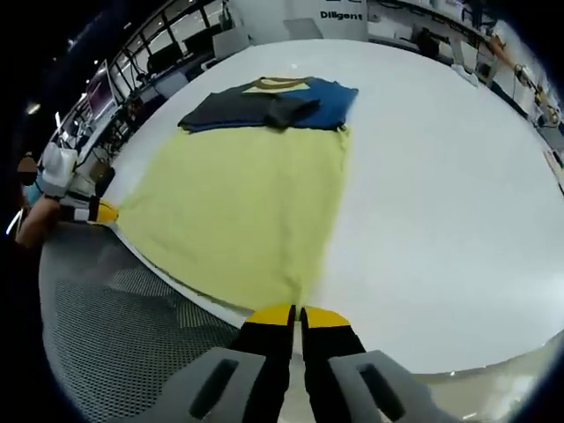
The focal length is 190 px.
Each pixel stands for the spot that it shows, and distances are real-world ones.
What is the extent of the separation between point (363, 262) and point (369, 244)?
0.057ft

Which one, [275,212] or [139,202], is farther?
[139,202]

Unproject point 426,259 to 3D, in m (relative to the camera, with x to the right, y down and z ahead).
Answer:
(0.125, 0.036, 0.137)

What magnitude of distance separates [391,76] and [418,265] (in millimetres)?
463

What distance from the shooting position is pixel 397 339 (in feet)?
0.369

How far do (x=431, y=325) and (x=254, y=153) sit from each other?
276mm

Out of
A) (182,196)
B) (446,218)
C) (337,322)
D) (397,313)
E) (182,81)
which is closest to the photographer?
(337,322)

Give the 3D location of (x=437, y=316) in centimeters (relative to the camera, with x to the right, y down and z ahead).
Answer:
(13.0, 8.6, 11.1)

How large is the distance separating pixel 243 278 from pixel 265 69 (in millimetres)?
565

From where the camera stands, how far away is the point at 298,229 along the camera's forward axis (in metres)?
0.172

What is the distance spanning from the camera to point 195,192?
219 millimetres

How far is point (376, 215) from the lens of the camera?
16.5cm

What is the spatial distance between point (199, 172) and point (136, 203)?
15.1 centimetres

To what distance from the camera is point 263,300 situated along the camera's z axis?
0.146 m

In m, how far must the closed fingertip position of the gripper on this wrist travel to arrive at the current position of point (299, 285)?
0.021

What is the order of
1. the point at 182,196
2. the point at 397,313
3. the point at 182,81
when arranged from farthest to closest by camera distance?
the point at 182,81
the point at 182,196
the point at 397,313

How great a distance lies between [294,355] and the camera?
0.121 metres

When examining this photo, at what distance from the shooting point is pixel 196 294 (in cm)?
16.0

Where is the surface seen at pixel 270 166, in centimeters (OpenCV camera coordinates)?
(-2.5, -6.3, 21.3)

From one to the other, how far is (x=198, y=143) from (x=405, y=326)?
375 mm

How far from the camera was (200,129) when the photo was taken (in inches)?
11.44

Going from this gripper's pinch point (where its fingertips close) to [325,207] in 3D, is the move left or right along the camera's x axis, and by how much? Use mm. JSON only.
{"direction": "right", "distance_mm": 21}

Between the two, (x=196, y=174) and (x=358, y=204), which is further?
(x=196, y=174)

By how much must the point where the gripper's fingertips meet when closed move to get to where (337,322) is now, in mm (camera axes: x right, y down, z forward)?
(12, -2, -43)

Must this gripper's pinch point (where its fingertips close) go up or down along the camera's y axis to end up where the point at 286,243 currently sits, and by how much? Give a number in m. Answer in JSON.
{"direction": "up", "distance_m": 0.034}

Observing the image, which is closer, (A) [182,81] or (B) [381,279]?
(B) [381,279]

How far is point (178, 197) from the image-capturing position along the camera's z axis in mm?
222
